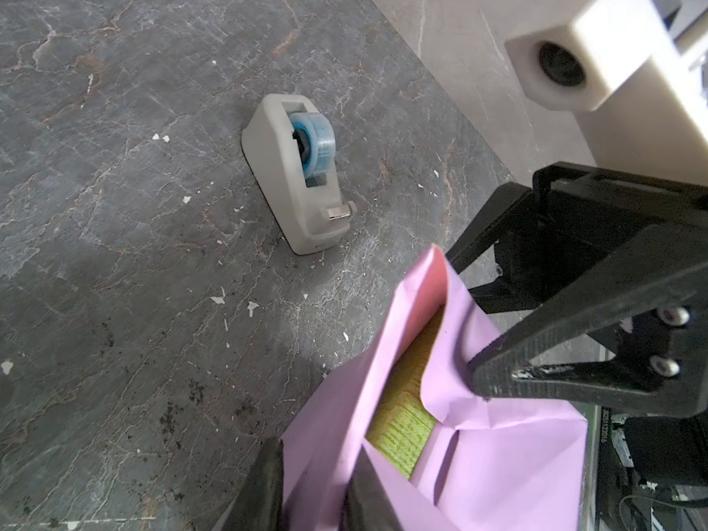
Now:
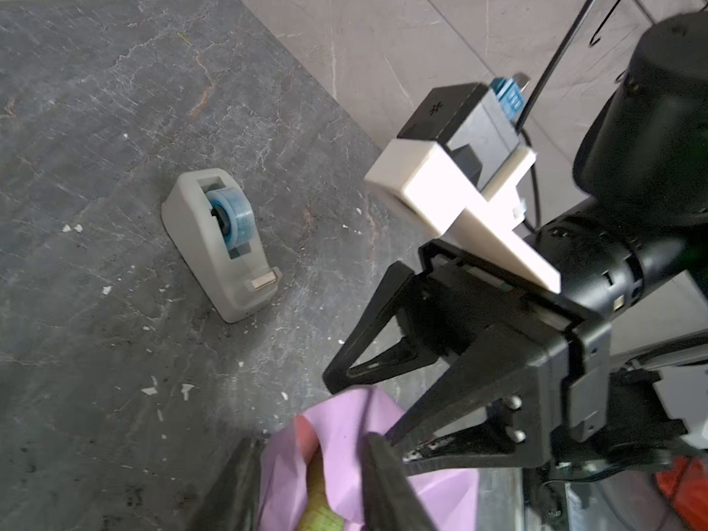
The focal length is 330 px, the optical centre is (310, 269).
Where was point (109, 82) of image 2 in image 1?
[203, 11]
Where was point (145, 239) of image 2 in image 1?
[224, 160]
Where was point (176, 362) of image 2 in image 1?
[244, 279]
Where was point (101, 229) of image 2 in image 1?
[186, 143]
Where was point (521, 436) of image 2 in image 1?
[673, 368]
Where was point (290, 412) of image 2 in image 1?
[350, 353]
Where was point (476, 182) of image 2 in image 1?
[669, 26]
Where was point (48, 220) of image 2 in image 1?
[140, 126]
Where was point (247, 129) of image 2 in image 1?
[329, 75]
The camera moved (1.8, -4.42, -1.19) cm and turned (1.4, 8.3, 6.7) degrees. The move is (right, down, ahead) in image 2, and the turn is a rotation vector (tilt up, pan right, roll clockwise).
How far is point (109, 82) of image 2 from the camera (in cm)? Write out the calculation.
Same point in image 1: (203, 11)
Lens distortion: small, but non-square pixels can throw off triangulation
Estimated depth ≈ 32.9 cm
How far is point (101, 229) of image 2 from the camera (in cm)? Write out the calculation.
Same point in image 1: (186, 143)
Lens distortion: small, but non-square pixels can throw off triangulation
Estimated depth ≈ 25.9 cm
